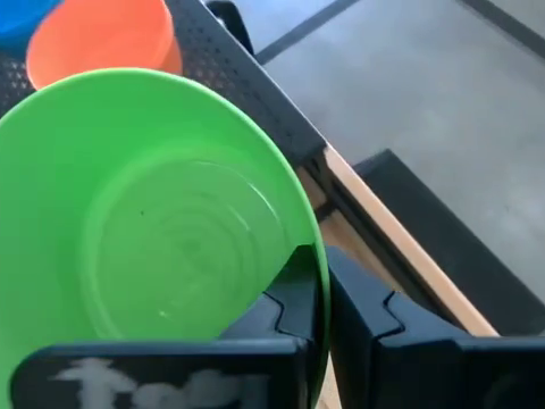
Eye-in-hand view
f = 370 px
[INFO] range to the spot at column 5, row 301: 12.7 cm
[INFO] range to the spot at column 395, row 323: 6.3 cm
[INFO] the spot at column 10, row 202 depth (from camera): 12.4 cm
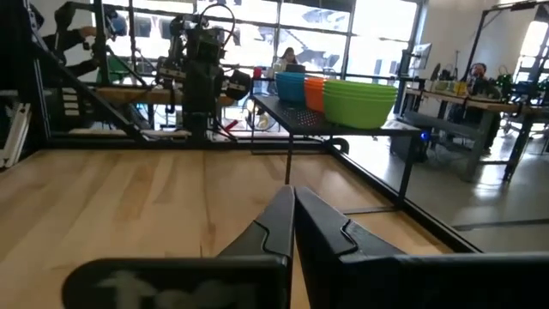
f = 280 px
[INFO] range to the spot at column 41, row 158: 60.8 cm
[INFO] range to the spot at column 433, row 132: 367.4 cm
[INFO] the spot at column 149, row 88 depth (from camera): 169.2 cm
